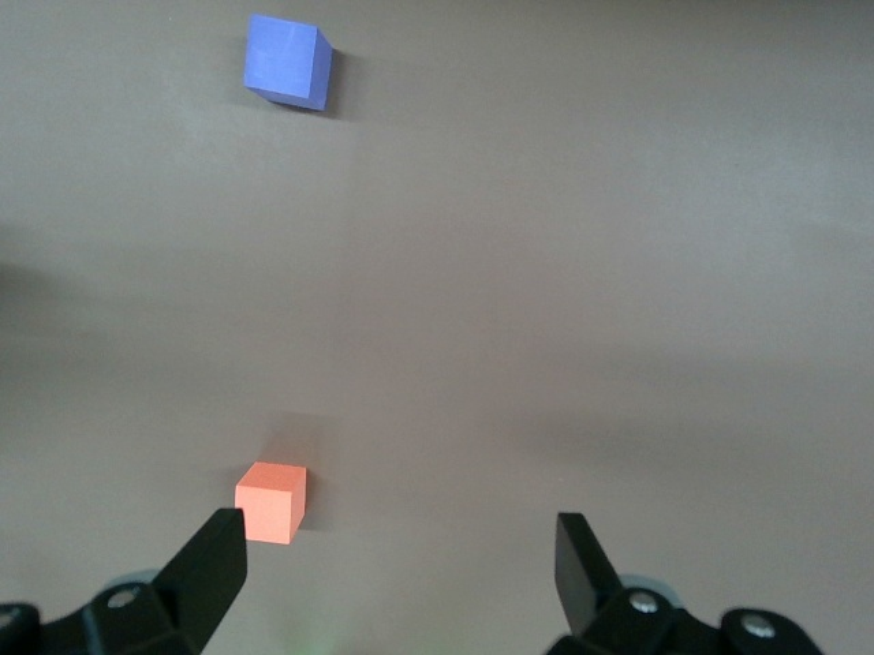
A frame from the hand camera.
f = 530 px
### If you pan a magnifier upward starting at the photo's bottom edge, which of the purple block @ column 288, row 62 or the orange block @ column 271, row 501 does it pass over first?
The orange block

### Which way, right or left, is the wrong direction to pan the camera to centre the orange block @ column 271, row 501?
Right

